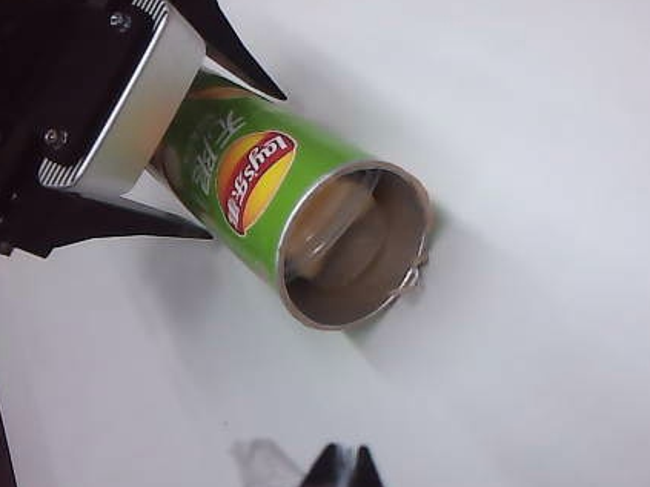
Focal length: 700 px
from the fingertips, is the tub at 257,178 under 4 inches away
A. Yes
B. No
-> B.
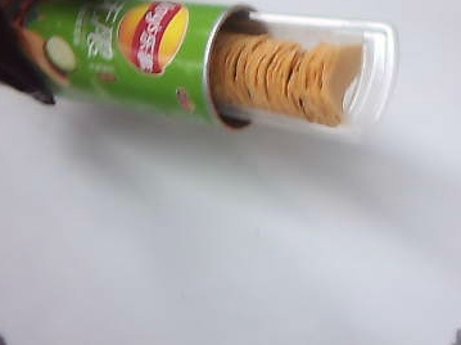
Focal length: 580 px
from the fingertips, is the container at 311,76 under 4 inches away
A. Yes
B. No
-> B.
